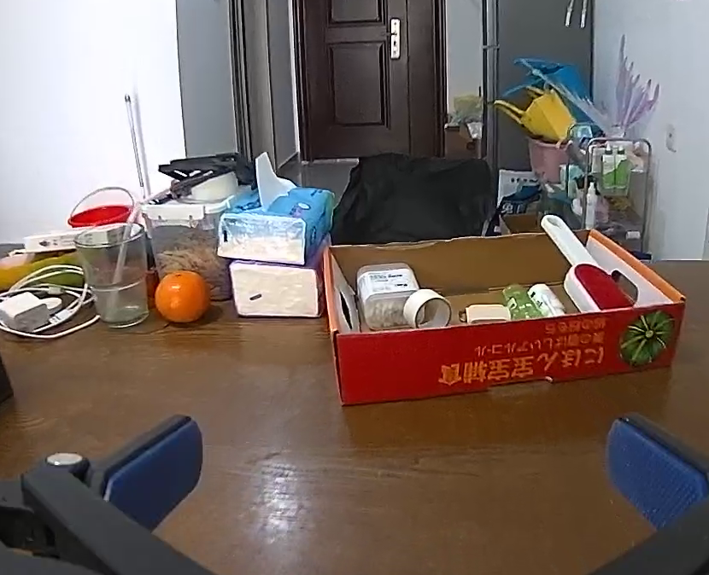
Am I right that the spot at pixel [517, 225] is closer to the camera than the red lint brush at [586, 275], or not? nope
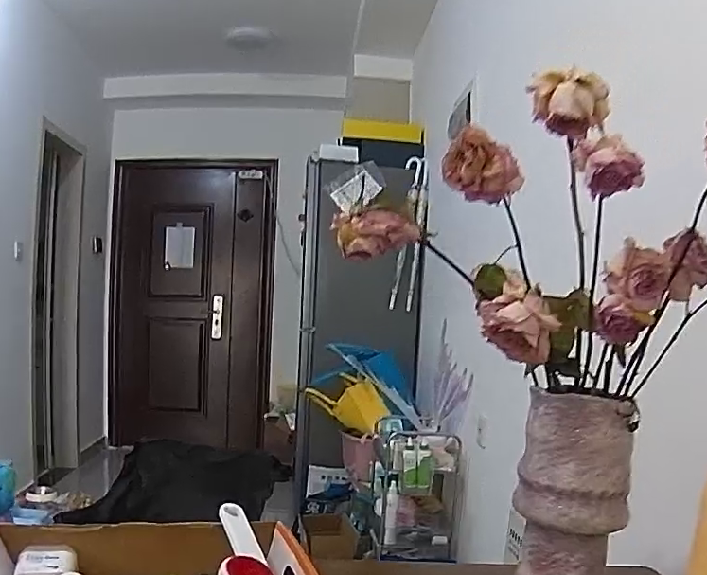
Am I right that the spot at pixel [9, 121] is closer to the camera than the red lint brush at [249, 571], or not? nope
